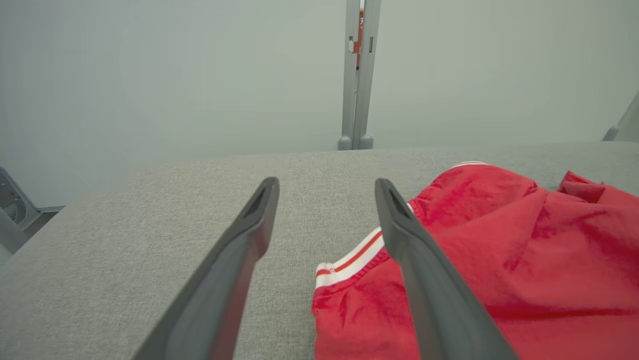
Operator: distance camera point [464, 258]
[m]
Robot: 0.149 m
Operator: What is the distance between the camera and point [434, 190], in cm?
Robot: 25.9 cm
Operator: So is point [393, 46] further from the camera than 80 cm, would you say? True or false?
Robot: false
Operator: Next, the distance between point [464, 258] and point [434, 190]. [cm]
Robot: 12.0 cm
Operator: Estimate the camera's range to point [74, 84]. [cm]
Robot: 54.6 cm
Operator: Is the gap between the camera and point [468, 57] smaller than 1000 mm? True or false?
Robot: true
